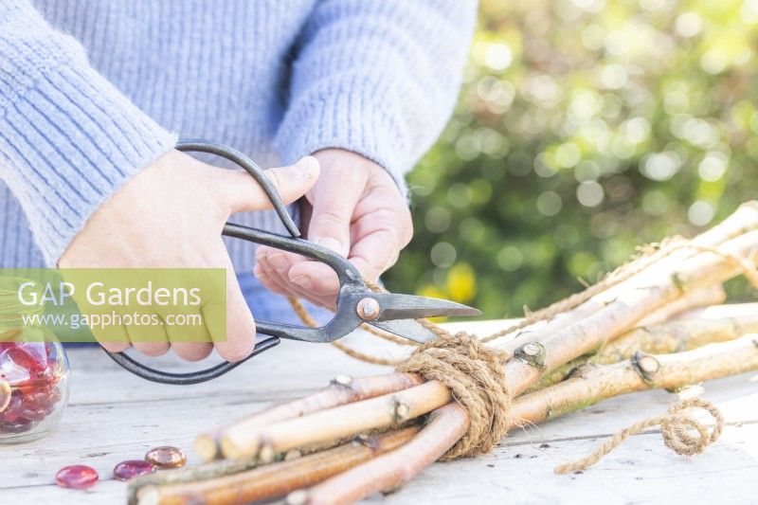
How much distance lies between the rope loop at (669, 432) and the wooden stick at (276, 475), point to point? Tell me briefly.
I get 0.184 metres.

Could you check which is nearer to the camera, the scissors at (348, 293) or the wooden stick at (276, 475)? Tell me briefly.
I'd say the wooden stick.

Which one is farther, camera-wise: the ribbed cuff at (346, 125) or the rope loop at (669, 432)? Tell me briefly.
The ribbed cuff.

